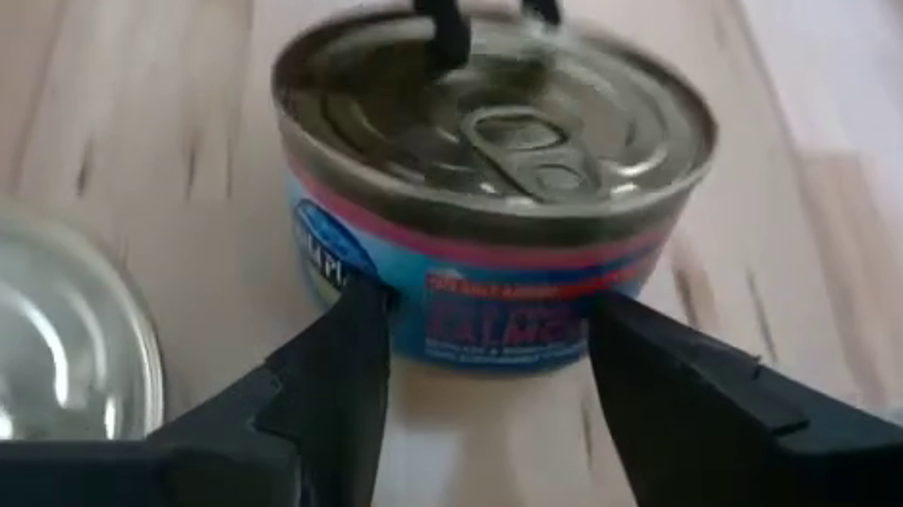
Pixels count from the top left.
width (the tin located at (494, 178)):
71mm
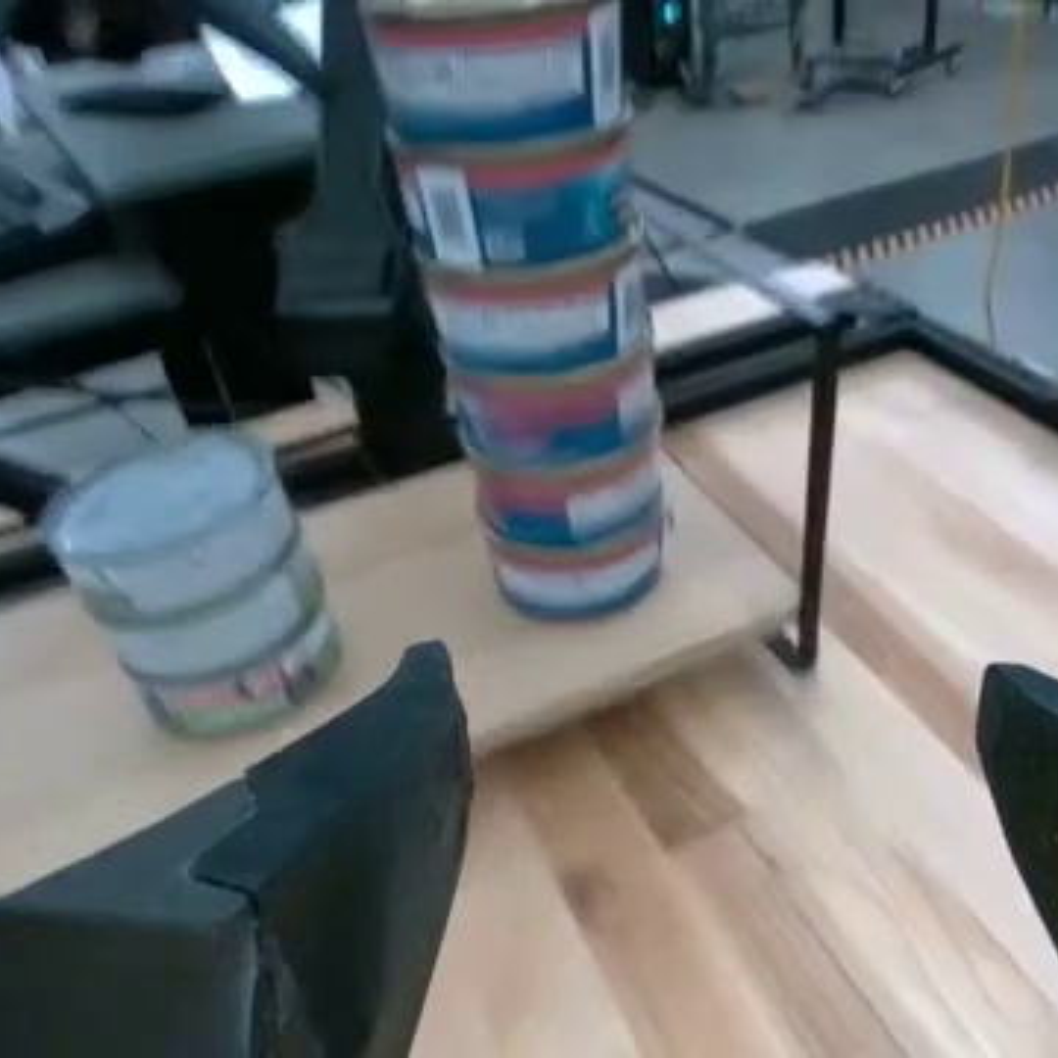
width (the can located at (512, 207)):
38mm
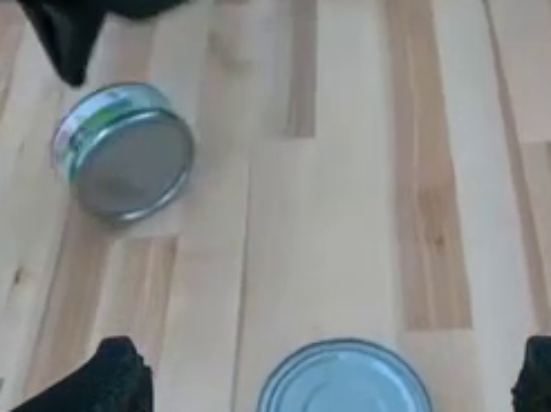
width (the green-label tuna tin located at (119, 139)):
78mm
